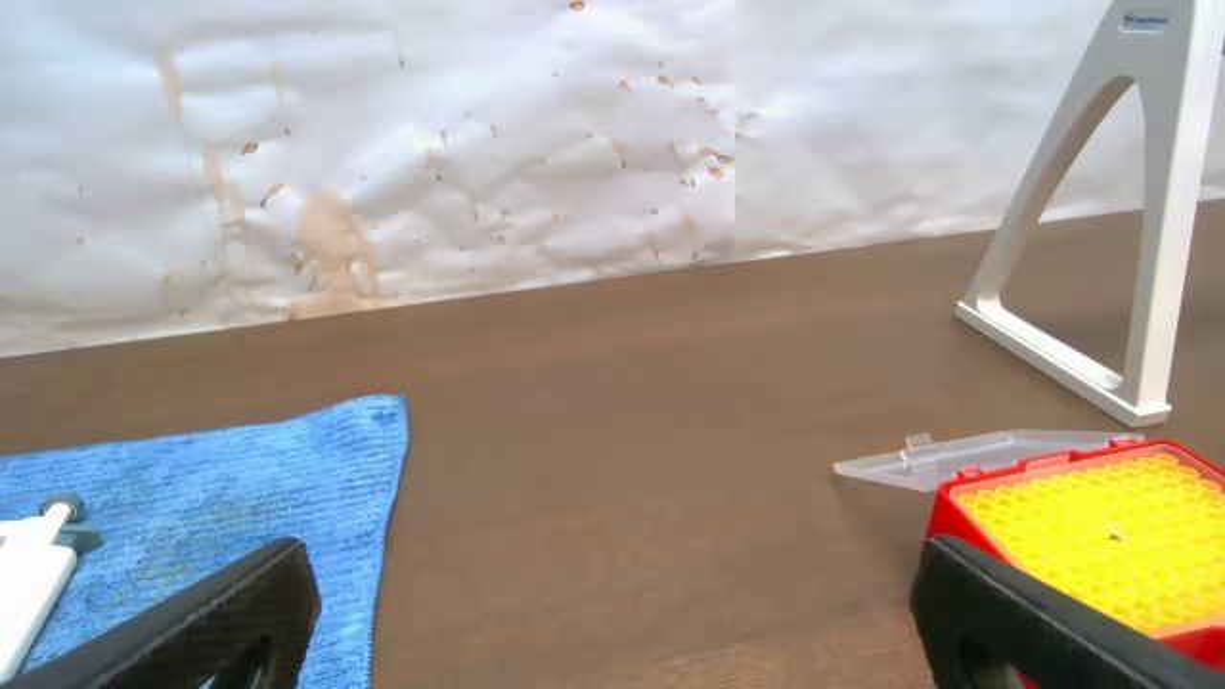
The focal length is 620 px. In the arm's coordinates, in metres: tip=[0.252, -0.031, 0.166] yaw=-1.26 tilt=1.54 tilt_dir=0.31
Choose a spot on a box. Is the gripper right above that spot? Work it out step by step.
Box: at (1099, 527)
Going straight down, the gripper lands: below the picture
Error right in the picture ≈ 0.189 m
Error up in the picture ≈ 0.126 m
Picture right, in the arm's axes = (cos(yaw), sin(yaw)) = (cos(-1.26), sin(-1.26)) = (0.306, -0.952)
Picture up, in the arm's axes = (-sin(yaw), cos(yaw)) = (0.952, 0.306)
Move = error right × picture right + error up × picture up = 0.189 × (0.306, -0.952) + 0.126 × (0.952, 0.306) = (0.178, -0.141) m
New position = tip + move = (0.252, -0.031) + (0.178, -0.141) = (0.430, -0.172) m
Length of the move = √(0.178² + (-0.141)²) = 0.227 m
Lined up (within 0.02 m)? 0.227 ≥ 0.02, so no
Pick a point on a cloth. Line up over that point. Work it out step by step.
Cloth: at (228, 500)
Going straight down, the gripper lands: below the picture
Error right in the picture ≈ -0.241 m
Error up in the picture ≈ 0.196 m
Picture right, in the arm's axes = (cos(yaw), sin(yaw)) = (cos(-1.26), sin(-1.26)) = (0.306, -0.952)
Picture up, in the arm's axes = (-sin(yaw), cos(yaw)) = (0.952, 0.306)
Move = error right × picture right + error up × picture up = -0.241 × (0.306, -0.952) + 0.196 × (0.952, 0.306) = (0.113, 0.289) m
New position = tip + move = (0.252, -0.031) + (0.113, 0.289) = (0.365, 0.258) m
Length of the move = √(0.113² + 0.289²) = 0.310 m
Already lined up (within 0.02 m)? 0.310 ≥ 0.02, so no
